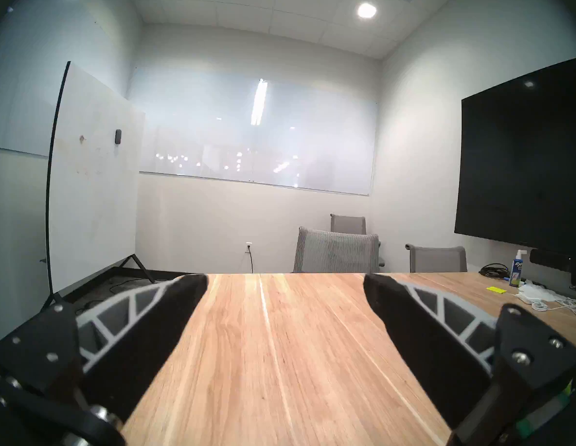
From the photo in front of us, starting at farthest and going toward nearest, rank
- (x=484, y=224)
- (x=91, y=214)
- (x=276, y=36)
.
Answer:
1. (x=276, y=36)
2. (x=91, y=214)
3. (x=484, y=224)

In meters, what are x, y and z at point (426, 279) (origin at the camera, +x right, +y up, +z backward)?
(0.667, -0.275, -1.092)

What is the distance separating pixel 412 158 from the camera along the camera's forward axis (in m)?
2.243

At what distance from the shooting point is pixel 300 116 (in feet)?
8.985

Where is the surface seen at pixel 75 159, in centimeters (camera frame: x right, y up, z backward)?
(-145.0, 42.6, -137.3)

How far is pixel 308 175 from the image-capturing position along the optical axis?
9.254 ft

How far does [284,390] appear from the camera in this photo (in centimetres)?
36.9

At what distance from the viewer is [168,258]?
265.0 cm

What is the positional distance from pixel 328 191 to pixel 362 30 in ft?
6.187

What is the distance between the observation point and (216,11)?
85.30 inches

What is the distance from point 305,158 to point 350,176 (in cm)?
60.5

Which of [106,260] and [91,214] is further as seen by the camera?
[106,260]

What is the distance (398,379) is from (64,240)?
1.948 m

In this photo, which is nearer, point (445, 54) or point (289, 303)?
point (289, 303)

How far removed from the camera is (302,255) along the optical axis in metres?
1.302

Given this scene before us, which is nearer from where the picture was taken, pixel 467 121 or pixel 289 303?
pixel 289 303

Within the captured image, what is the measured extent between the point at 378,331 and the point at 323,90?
2894 mm

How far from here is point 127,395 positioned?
57mm

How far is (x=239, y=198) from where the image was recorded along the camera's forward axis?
2.718 meters

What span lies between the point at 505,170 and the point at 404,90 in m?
1.664

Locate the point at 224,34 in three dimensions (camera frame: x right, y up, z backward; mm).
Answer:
(-755, 2247, -2491)

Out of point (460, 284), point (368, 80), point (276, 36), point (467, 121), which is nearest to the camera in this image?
point (460, 284)

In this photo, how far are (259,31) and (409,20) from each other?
1.687 meters
